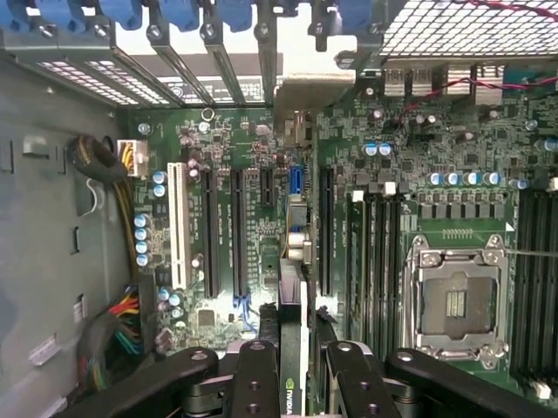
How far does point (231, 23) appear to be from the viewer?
0.398ft

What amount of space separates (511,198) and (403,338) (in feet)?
0.418

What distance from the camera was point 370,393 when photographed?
80 mm

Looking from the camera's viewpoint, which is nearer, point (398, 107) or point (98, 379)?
point (98, 379)

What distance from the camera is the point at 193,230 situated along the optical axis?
24.2 cm

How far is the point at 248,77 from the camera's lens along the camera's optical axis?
0.175 metres

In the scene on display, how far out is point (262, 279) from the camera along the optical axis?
0.246 m

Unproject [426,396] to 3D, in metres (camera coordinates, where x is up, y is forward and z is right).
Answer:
(-0.049, 0.091, 0.040)

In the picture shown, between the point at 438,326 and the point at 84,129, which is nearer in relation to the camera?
the point at 84,129

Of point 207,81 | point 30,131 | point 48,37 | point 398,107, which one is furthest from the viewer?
point 398,107

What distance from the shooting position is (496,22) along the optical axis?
15.4 centimetres

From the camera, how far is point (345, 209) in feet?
0.794

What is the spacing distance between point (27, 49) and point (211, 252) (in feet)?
0.502

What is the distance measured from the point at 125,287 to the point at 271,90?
15.8 cm

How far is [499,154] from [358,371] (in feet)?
0.713

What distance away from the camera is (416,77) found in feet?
0.719

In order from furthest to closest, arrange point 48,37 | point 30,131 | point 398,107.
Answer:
1. point 398,107
2. point 30,131
3. point 48,37

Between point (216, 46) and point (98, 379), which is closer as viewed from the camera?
point (216, 46)

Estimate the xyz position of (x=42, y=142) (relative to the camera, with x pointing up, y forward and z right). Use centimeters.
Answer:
(3.3, 15.9, -11.1)

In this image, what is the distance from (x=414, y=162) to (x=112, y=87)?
195mm

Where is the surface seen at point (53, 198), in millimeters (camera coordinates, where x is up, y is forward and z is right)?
(7, 168, -111)

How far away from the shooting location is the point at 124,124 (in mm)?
236

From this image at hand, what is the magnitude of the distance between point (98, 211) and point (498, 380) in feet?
1.010
